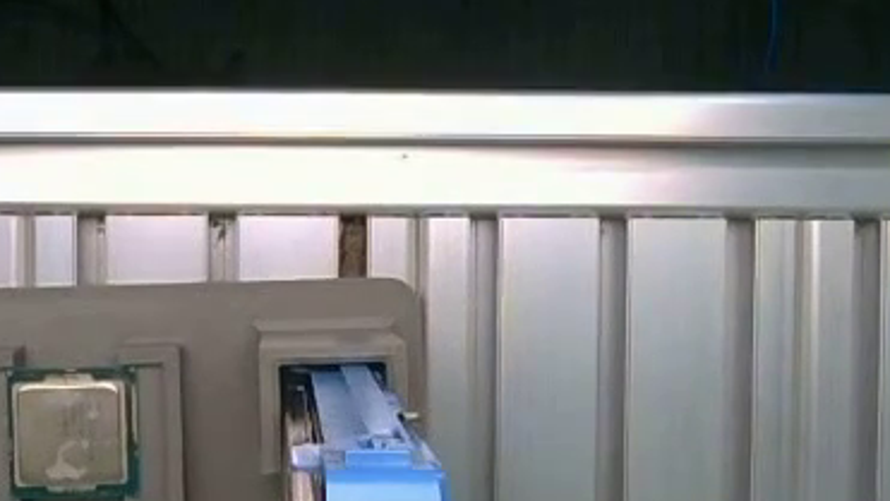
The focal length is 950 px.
The depth of the processor chip is 268mm.
The true width of the processor chip is 34mm.
